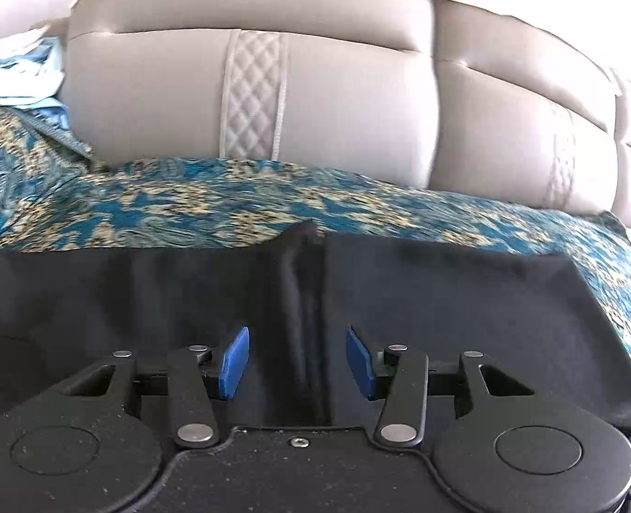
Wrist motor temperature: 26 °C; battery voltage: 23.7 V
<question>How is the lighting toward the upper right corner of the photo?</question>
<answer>It is very bright there, with the background washed out to white.</answer>
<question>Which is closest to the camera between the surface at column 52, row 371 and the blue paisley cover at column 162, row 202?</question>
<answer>the surface at column 52, row 371</answer>
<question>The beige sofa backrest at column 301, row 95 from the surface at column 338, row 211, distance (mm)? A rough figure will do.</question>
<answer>223 millimetres</answer>
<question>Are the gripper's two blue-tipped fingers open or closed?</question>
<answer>Open</answer>
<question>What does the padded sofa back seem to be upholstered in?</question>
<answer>Leather or faux leather</answer>
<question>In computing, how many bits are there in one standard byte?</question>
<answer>Eight bits</answer>
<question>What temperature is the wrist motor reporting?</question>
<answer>26 °C</answer>
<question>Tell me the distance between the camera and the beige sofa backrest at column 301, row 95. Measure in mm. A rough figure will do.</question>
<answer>492 millimetres</answer>
